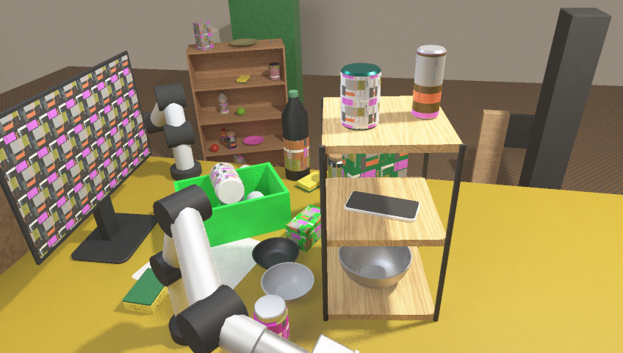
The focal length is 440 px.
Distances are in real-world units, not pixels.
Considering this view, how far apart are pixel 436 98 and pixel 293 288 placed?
0.561 meters

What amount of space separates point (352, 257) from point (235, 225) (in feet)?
1.121

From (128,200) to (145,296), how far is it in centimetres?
52.4

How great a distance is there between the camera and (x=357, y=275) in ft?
3.236

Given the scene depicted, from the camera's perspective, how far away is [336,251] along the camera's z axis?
3.825 ft

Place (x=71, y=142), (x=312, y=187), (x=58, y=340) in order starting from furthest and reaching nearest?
(x=312, y=187)
(x=71, y=142)
(x=58, y=340)

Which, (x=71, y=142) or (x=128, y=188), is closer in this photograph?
(x=71, y=142)

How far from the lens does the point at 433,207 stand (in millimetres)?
965

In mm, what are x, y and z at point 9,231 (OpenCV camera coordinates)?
(-807, 147, 1169)

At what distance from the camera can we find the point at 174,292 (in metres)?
0.881

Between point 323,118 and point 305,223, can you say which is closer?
point 323,118

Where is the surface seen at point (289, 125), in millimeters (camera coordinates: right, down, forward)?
(-71, -166, 1423)

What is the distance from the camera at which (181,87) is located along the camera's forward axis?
1.480 meters

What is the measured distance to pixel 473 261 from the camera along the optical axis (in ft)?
3.741

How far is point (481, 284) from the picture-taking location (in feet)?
3.505

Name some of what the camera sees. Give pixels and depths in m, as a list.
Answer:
- bowl [288,282]: 1.087 m
- can [360,95]: 0.785 m
- sponge [309,182]: 1.467 m
- box [305,228]: 1.176 m

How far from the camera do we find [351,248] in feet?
3.651

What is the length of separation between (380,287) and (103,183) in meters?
0.785
